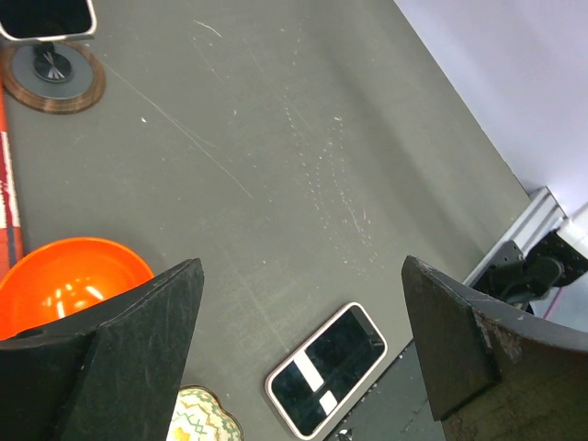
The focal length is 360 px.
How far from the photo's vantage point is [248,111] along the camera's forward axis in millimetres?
472

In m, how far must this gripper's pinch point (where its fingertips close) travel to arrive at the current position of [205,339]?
0.249

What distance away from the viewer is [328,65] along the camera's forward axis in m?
0.571

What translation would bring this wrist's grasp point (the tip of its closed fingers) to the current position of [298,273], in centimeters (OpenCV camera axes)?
(-0.2, 4.3, 27.8)

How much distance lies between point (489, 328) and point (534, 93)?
0.761 metres

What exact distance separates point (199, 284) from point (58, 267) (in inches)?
8.19

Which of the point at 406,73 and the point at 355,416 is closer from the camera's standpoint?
the point at 355,416

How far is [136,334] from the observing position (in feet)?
0.301

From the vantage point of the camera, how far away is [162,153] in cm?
40.0

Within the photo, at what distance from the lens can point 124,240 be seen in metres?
0.354

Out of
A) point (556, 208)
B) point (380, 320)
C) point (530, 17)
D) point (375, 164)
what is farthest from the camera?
point (556, 208)

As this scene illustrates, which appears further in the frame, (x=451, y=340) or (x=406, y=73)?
(x=406, y=73)

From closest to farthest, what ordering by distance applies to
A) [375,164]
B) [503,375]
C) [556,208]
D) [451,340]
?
[503,375]
[451,340]
[375,164]
[556,208]

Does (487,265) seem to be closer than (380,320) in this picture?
No

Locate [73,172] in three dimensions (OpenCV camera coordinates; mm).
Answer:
(-223, -49, 353)

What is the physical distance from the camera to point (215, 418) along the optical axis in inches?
12.10

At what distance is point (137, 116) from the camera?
402mm

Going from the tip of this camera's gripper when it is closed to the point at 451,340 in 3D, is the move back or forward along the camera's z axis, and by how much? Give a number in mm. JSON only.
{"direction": "back", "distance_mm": 50}

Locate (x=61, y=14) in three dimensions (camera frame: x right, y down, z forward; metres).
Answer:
(-0.207, -0.180, 0.309)

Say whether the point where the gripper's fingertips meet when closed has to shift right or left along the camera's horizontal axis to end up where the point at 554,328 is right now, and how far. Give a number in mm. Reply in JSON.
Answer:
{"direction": "right", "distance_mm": 55}

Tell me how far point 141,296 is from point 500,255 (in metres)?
0.623

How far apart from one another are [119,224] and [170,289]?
0.919ft

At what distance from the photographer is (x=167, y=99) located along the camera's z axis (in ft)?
1.396

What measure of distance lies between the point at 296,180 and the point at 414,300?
13.79 inches

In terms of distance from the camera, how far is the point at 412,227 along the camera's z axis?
0.536 meters

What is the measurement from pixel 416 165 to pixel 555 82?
317mm

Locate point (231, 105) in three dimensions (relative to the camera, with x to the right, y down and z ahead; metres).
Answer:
(-0.086, -0.150, 0.464)
